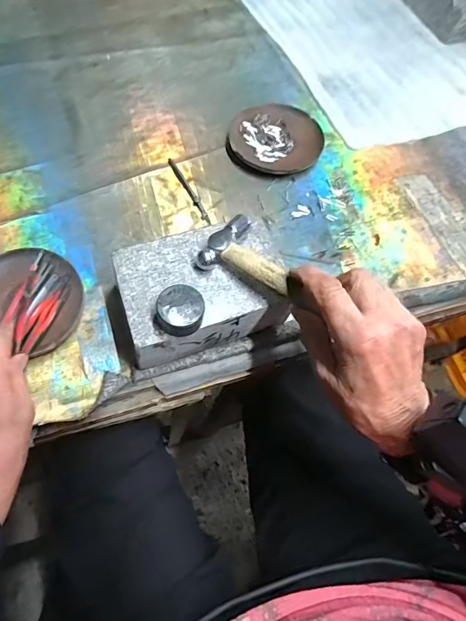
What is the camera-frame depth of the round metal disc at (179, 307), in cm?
30.9
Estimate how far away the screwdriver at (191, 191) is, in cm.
44.9
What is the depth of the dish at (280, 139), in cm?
48.6
